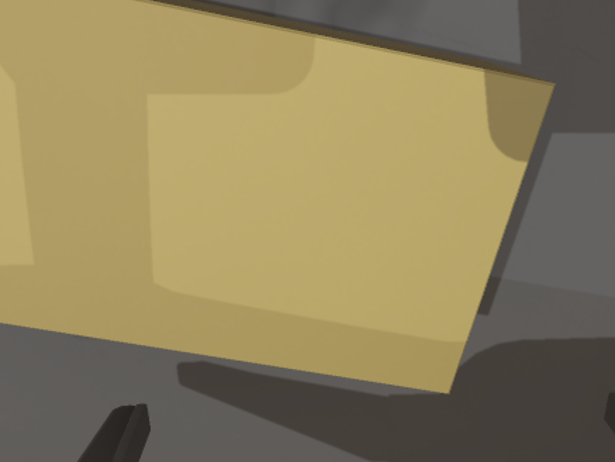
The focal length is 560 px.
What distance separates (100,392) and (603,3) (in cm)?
11.9

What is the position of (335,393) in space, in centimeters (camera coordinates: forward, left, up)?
(11.9, -0.6, -3.4)

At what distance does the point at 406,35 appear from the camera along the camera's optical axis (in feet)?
0.30

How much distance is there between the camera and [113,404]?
0.12m

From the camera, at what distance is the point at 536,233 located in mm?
105

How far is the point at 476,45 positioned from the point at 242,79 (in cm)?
4.6

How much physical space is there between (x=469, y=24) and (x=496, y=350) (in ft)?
0.21

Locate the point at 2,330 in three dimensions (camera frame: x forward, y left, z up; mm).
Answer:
(112, 61, -20)

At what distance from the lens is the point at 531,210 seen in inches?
4.06

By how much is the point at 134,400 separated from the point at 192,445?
16 millimetres

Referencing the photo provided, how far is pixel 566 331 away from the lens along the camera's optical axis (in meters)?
0.11

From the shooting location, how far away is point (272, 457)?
0.410ft

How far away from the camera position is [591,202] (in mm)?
103

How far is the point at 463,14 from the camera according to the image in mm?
90
